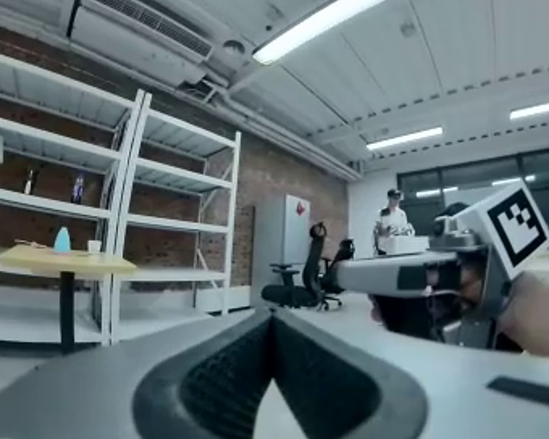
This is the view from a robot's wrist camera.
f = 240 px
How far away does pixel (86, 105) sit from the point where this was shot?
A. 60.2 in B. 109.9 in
A
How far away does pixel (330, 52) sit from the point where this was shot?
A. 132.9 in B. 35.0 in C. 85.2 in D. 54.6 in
C
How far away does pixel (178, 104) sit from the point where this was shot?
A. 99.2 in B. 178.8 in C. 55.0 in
A
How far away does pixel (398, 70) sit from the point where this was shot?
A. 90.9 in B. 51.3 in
A
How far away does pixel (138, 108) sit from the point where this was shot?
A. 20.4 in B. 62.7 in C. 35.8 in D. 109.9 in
B
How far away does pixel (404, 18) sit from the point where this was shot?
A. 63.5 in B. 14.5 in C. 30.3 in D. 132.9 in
A
